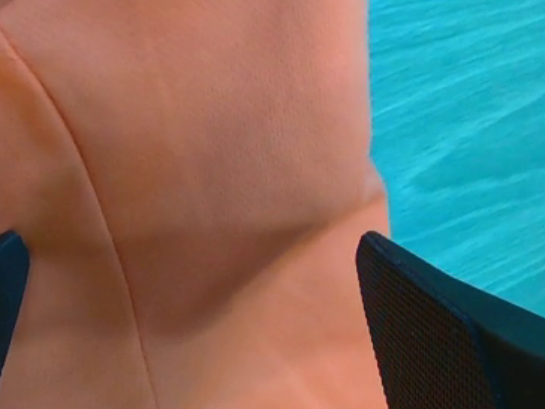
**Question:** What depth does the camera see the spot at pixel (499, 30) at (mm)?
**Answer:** 220 millimeters.

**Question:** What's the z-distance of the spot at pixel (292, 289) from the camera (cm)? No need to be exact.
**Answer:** 18 centimeters.

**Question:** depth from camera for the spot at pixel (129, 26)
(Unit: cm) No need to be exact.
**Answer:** 14 centimeters.

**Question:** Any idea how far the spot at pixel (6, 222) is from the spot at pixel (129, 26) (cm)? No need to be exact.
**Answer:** 6 centimeters.

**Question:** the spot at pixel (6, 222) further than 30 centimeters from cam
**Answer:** No.

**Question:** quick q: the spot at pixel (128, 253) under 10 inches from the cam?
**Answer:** Yes.

